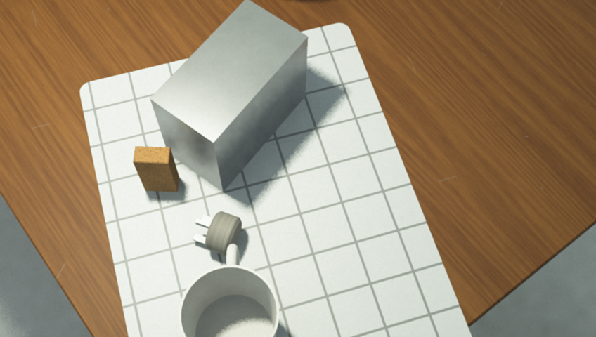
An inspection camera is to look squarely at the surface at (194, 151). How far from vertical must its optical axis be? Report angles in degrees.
roughly 90°

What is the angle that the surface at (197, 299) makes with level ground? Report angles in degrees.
roughly 87°

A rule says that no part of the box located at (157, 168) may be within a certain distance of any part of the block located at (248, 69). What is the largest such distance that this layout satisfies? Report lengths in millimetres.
roughly 14 mm

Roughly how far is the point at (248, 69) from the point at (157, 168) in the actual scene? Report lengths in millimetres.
roughly 133 mm

